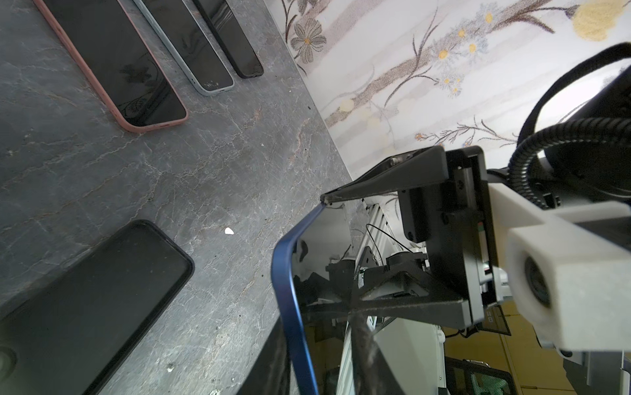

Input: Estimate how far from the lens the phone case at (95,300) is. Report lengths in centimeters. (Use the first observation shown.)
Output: around 17.5cm
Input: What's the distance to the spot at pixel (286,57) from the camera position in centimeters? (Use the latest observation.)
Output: around 56.6cm
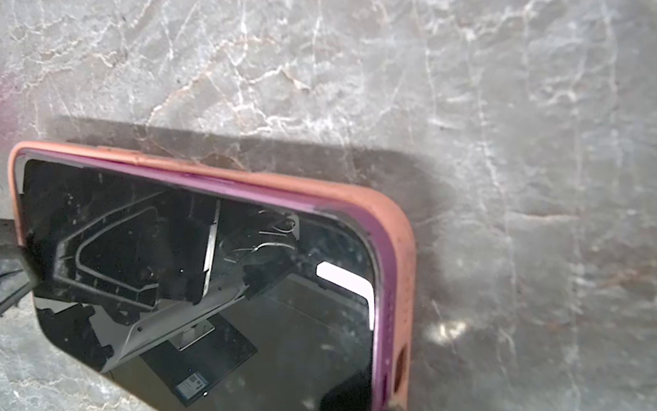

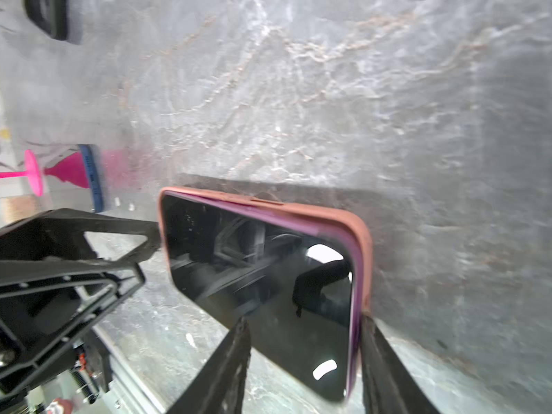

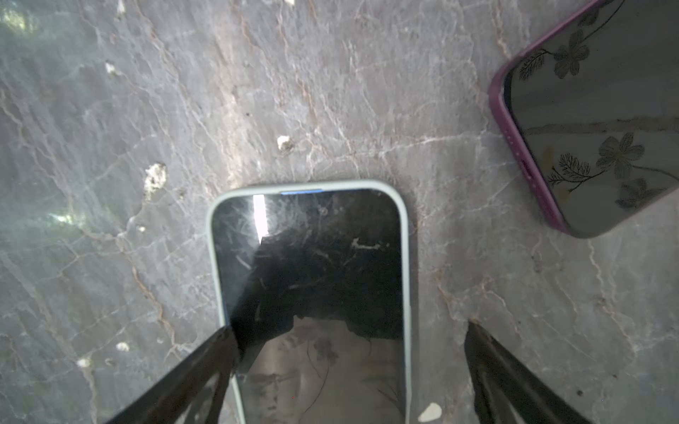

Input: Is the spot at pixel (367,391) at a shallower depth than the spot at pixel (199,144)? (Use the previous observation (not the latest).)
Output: yes
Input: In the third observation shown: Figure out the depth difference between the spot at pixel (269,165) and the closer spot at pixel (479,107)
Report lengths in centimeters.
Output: around 5.7cm
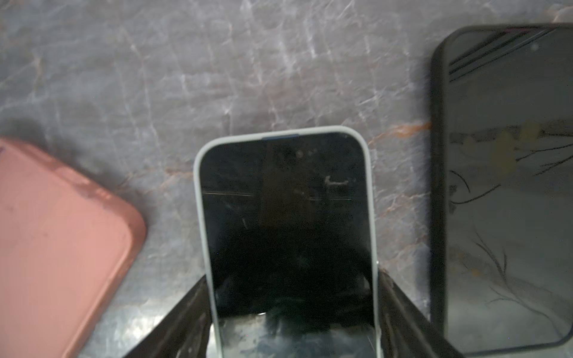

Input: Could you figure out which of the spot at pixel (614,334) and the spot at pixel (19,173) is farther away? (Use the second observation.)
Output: the spot at pixel (19,173)
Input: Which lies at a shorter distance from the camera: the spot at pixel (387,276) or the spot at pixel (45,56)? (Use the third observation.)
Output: the spot at pixel (387,276)
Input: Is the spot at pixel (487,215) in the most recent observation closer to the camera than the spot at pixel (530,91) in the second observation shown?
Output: no
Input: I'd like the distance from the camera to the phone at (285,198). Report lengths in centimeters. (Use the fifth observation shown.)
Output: around 8.6cm
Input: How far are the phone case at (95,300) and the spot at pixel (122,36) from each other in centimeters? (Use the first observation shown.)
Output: around 25.8cm
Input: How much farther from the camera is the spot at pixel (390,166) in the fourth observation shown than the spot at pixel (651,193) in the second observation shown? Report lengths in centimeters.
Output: 2.4cm
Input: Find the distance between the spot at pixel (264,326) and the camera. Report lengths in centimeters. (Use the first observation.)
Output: around 28.5cm
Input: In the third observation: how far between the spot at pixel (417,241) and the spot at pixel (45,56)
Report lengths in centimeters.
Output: around 42.8cm
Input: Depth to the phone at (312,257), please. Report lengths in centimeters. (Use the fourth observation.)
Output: around 9.0cm
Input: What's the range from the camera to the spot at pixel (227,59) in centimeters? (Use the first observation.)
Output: around 38.3cm
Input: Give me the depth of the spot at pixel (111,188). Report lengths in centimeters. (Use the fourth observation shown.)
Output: around 9.5cm
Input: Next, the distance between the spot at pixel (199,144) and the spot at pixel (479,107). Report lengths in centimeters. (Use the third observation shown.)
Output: around 14.3cm
